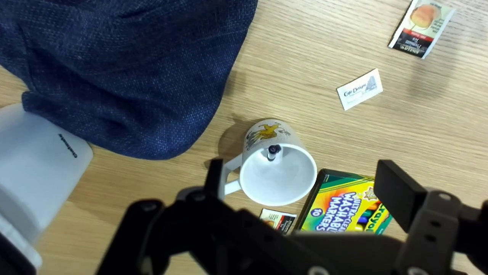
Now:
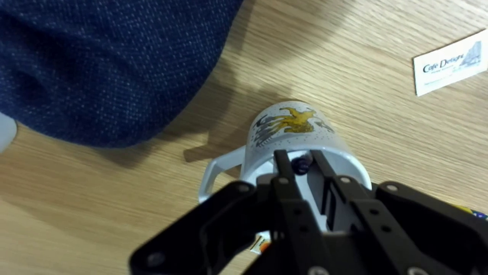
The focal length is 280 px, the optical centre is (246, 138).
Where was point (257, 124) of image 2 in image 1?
[247, 137]
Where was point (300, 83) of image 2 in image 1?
[271, 109]
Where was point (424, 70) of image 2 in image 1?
[345, 95]
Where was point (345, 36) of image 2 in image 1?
[293, 80]
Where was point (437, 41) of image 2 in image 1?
[348, 78]
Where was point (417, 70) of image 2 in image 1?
[341, 95]
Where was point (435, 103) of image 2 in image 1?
[357, 113]
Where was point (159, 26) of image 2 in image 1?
[187, 89]
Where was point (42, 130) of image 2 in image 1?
[123, 152]
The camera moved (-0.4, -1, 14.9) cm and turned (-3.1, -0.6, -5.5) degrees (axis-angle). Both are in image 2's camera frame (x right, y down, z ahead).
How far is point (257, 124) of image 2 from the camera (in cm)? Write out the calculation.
Same point in image 1: (247, 137)
Lens distortion: small
Without the rotation = (247, 137) rotated by (3.1, 0.6, 5.5) degrees = (251, 122)
Shift in x = 251 - 257 = -6 px, too small to triangulate
Estimated depth ≈ 23.9 cm
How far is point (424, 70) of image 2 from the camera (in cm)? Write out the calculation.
Same point in image 1: (345, 95)
Lens distortion: small
Without the rotation = (345, 95) rotated by (3.1, 0.6, 5.5) degrees = (354, 89)
Shift in x = 354 - 424 = -70 px
Pixels from centre = 354 - 246 = 108 px
Depth = (focal length · move right - pixels from centre · move ahead) / shift = (280 · (-0.4) - 108 · 14.9) / (-70) = (-112 - 1609.2) / (-70) = -1721.2 / (-70) = 24.6 cm
